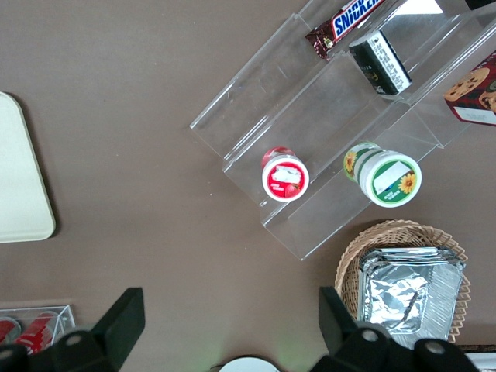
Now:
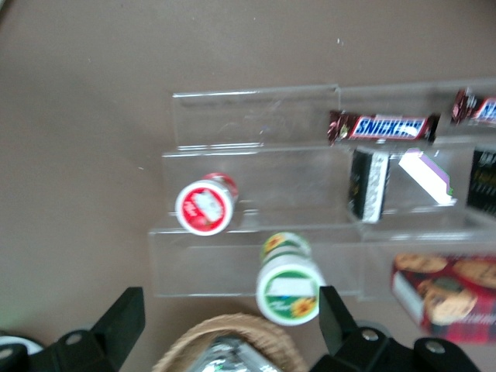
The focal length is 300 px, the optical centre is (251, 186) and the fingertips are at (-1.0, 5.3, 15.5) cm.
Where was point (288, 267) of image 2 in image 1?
[377, 166]
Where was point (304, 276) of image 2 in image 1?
[392, 162]
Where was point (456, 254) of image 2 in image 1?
[492, 53]
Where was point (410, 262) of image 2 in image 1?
[459, 91]
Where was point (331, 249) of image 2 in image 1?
[390, 132]
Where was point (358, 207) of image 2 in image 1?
[387, 86]
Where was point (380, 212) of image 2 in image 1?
[406, 76]
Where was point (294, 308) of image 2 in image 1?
[402, 189]
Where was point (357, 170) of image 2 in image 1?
[364, 61]
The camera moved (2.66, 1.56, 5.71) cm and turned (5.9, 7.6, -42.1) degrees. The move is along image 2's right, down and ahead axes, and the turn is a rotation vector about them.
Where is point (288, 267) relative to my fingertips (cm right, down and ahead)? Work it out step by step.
Same point in image 1: (377, 166)
Lens distortion: small
Corrected for the turn = (377, 166) rotated by (-5.9, -7.6, 42.1) degrees = (308, 268)
Disparity in x = 308 − 288 = 20 px
Pixels from centre = 308 − 251 = 57 px
Depth = (focal length × move right − pixels from centre × move ahead) ÷ disparity = (300 × 2.66 − 57 × 5.71) ÷ 20 = (798 − 325.47) ÷ 20 = 472.53 ÷ 20 = 23.6 cm
Right of the camera = (x − centre x) × depth ÷ focal length = (288 − 251) × 23.6 ÷ 300 = 2.9 cm
Down from the camera = (y − centre y) × depth ÷ focal length = (267 − 186) × 23.6 ÷ 300 = 6.4 cm
From the fingertips = (right, down, depth) − fingertips = (2.9, 6.4, 23.6) − (-1.0, 5.3, 15.5) = (3.9, 1.1, 8.1) cm
Between the fingers? no
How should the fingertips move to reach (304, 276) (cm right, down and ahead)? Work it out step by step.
Same point in image 1: (392, 162)
Lens distortion: small
Corrected for the turn = (392, 162) rotated by (-5.9, -7.6, 42.1) degrees = (321, 274)
Disparity in x = 321 − 304 = 17 px
Pixels from centre = 321 − 251 = 70 px
Depth = (focal length × move right − pixels from centre × move ahead) ÷ disparity = (300 × 2.66 − 70 × 5.71) ÷ 17 = (798 − 399.7) ÷ 17 = 398.3 ÷ 17 = 23.4 cm
Right of the camera = (x − centre x) × depth ÷ focal length = (304 − 251) × 23.4 ÷ 300 = 4.1 cm
Down from the camera = (y − centre y) × depth ÷ focal length = (276 − 186) × 23.4 ÷ 300 = 7.0 cm
From the fingertips = (right, down, depth) − fingertips = (4.1, 7.0, 23.4) − (-1.0, 5.3, 15.5) = (5.1, 1.7, 7.9) cm
Between the fingers? no
